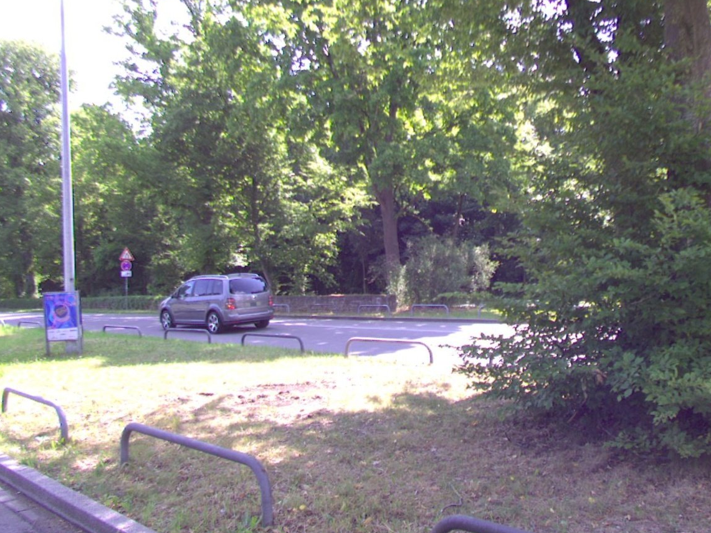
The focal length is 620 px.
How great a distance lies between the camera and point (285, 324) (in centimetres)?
1834

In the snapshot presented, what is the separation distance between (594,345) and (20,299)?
63570 millimetres

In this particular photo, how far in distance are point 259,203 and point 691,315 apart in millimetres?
30689

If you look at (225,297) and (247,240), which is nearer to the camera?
(225,297)

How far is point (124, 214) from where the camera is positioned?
135 feet

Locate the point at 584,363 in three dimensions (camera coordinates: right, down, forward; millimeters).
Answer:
(1747, 721, 4588)

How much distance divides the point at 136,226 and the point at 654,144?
43.6 metres

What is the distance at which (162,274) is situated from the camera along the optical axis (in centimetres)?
4181

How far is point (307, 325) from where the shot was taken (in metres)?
21.0

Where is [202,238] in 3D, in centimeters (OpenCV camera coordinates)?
(-794, -144, 3370)

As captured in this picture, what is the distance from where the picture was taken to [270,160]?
31.4 m

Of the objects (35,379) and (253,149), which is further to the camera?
(253,149)

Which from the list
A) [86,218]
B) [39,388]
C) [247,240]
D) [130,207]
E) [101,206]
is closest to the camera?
[39,388]

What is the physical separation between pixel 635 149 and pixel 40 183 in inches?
2232

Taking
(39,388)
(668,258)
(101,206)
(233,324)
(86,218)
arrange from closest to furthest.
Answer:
(668,258) → (39,388) → (233,324) → (86,218) → (101,206)

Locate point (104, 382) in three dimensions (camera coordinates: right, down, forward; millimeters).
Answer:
(-3403, 1543, 8891)

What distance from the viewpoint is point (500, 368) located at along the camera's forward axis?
8993mm

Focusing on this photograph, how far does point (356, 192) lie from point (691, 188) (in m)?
28.2

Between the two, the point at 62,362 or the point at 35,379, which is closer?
the point at 35,379

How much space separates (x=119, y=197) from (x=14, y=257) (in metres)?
23.2

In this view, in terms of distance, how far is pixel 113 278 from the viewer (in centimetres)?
4519

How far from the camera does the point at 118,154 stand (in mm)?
34253

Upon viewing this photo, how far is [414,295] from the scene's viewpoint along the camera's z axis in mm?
26073
